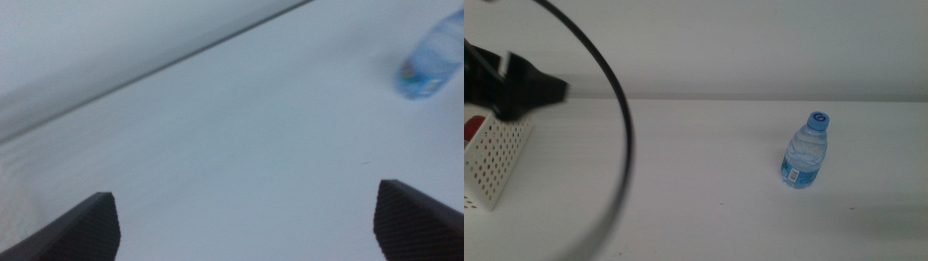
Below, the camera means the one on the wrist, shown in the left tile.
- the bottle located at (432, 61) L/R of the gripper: Right.
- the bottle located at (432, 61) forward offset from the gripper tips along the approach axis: 0.335 metres.
